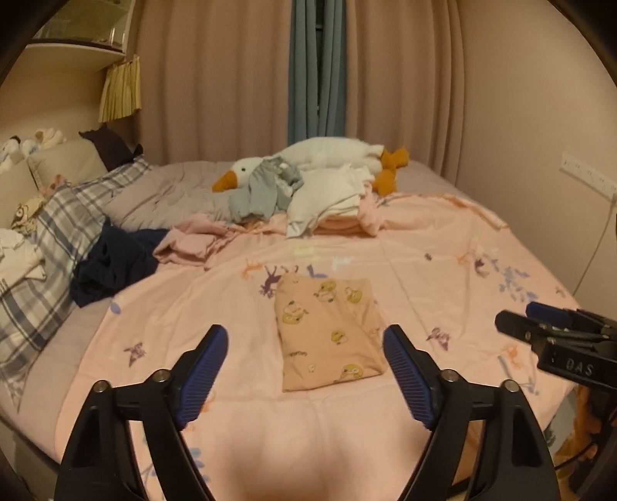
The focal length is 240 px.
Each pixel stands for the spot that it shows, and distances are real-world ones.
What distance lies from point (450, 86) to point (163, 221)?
1.877 metres

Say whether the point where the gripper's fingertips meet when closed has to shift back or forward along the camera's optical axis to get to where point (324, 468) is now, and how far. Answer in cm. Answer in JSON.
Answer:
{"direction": "forward", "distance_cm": 8.5}

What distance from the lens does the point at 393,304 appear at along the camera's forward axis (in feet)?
1.536

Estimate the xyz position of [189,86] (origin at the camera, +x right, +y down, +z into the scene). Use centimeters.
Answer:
(-71.8, -108.4, 100.9)

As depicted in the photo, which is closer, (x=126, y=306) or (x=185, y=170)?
(x=126, y=306)

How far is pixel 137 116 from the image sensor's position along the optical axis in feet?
3.340

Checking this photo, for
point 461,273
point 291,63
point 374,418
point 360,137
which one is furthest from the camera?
point 360,137

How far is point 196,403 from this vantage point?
0.234 feet

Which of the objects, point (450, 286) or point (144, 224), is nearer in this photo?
point (450, 286)

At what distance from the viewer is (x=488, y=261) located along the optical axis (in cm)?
59.4

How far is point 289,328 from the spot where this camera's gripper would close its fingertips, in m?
0.260

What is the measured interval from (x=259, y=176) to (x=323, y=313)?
0.584 m

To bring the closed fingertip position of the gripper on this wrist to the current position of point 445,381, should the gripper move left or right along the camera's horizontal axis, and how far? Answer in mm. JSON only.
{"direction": "right", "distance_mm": 50}

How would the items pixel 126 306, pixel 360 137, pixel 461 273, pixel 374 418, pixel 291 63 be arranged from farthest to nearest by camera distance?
1. pixel 360 137
2. pixel 291 63
3. pixel 461 273
4. pixel 126 306
5. pixel 374 418

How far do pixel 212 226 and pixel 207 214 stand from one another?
6.0cm

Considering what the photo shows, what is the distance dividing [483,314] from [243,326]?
20.45 inches

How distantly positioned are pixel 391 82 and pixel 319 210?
1184 millimetres

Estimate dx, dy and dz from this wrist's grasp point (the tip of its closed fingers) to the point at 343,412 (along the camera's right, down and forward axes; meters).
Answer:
(0.050, 0.172, 0.154)

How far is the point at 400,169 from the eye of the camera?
3.896 feet

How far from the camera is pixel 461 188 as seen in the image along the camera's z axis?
1.464m

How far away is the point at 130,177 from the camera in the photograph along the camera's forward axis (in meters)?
0.855

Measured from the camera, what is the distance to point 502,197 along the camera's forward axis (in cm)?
106.4

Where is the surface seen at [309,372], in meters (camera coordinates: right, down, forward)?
(0.003, 0.162, 0.334)

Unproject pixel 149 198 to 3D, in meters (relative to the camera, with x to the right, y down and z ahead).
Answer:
(-0.629, -0.264, 0.770)

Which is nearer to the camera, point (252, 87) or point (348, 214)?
point (348, 214)

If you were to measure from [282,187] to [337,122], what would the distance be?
2.740 feet

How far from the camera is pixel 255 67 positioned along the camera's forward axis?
1.013 meters
